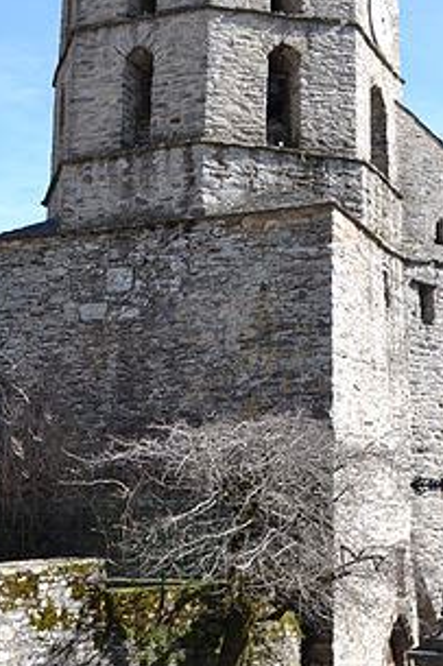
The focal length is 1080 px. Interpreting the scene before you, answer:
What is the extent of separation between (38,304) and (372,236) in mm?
4867

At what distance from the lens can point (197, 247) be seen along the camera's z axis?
582 inches

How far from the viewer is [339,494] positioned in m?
13.2

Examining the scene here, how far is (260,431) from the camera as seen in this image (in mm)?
13080

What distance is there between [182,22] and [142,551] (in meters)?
7.54

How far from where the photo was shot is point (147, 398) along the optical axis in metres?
14.7

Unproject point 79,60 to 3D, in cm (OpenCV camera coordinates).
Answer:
(-217, -418, 1650)

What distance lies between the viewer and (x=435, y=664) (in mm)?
9968

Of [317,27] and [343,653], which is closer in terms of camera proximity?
[343,653]

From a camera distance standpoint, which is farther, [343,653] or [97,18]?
[97,18]

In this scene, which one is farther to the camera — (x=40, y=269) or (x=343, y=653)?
(x=40, y=269)

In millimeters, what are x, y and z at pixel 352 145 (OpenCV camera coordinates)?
(1916, -2753, 15639)

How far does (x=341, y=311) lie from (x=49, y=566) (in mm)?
5185

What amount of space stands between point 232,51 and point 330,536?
7.12m

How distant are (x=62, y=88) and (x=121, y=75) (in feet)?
6.03

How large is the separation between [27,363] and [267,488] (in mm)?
4742

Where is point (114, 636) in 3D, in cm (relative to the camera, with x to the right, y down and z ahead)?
(-107, 306, 1137)

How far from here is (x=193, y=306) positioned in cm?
1466

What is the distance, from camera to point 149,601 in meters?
11.7

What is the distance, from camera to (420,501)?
16670mm

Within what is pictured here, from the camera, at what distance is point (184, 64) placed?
15.6 m
